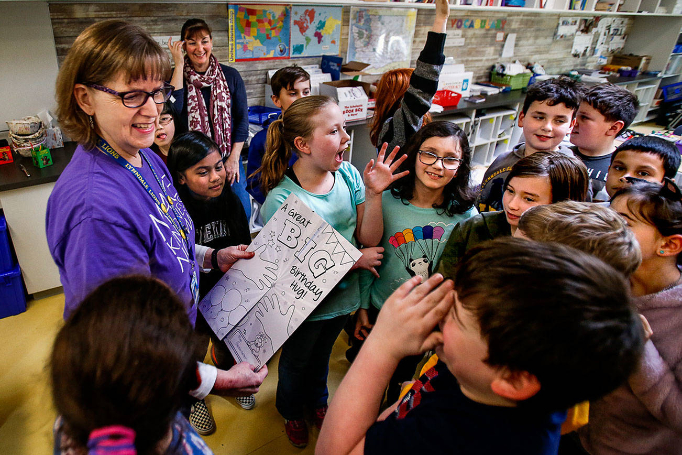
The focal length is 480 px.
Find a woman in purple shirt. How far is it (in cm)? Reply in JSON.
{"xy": [124, 183], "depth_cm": 97.8}
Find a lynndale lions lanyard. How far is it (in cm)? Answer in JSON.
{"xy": [160, 203], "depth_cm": 107.7}
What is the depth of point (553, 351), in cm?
62.6
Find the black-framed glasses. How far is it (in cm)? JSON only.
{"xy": [138, 95], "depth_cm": 98.8}
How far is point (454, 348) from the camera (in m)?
0.713
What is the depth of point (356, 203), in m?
1.531
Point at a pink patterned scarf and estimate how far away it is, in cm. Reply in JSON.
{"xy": [215, 104], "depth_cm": 236.5}
